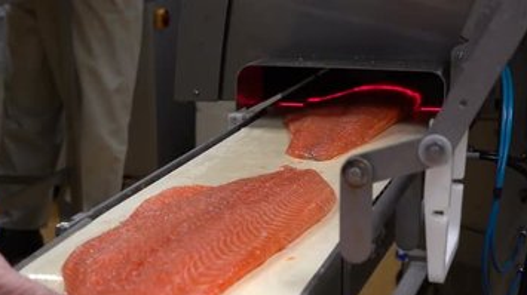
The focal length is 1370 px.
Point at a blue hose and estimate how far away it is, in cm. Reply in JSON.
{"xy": [496, 206], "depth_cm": 188.0}
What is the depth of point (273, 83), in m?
2.16
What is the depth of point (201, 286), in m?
1.42
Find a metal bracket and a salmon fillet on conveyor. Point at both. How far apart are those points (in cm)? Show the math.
Metal bracket: pixel (444, 212), depth ~ 146.1 cm
Salmon fillet on conveyor: pixel (183, 254), depth ~ 147.8 cm
Gap across the image ~ 28.4 cm
Depth gap = 147.8 - 146.1 = 1.7 cm
Total distance = sqrt(gap across the image**2 + depth gap**2) = sqrt(28.4**2 + 1.7**2) = 28.5 cm
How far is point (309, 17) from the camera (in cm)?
200.4
